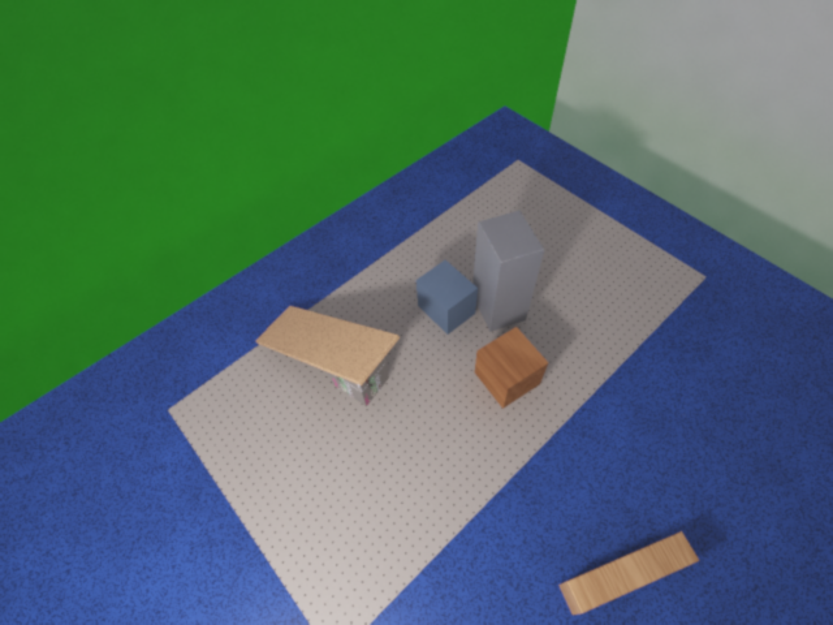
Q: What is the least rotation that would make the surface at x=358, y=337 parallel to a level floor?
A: 28 degrees
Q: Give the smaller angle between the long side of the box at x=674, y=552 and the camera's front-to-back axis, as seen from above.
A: 74 degrees
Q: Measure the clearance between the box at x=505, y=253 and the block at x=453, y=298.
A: 0.7 centimeters
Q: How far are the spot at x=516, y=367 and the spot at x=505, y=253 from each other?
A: 12.9 centimeters
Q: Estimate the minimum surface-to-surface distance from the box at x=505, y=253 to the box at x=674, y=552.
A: 28.8 centimeters
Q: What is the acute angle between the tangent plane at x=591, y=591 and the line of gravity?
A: 90 degrees
